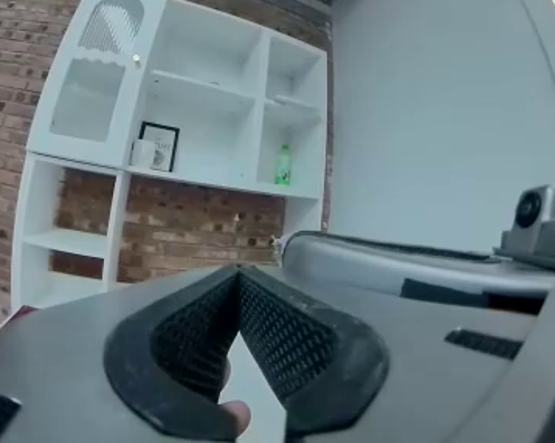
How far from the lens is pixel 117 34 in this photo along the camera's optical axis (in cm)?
45.0

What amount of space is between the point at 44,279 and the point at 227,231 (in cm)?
75.6

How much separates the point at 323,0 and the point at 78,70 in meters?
1.65

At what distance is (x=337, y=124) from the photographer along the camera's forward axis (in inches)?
51.87

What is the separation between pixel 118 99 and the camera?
1.617 ft

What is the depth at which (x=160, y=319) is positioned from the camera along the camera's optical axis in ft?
0.22

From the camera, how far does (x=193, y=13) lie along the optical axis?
590 millimetres

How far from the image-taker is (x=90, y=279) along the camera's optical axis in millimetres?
757

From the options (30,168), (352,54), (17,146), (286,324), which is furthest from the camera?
(352,54)

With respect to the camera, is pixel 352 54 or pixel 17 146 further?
pixel 352 54

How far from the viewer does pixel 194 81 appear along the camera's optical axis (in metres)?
0.61

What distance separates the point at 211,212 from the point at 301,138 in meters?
0.51

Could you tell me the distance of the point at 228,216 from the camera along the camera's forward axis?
1.04 m

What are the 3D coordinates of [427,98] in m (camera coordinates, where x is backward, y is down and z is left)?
(-0.865, -0.483, -0.676)

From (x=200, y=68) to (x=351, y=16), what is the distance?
1.07 meters

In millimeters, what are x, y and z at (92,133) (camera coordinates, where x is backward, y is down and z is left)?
(-483, -215, 506)

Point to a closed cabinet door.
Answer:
(96, 79)

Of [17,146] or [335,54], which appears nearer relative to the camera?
[17,146]
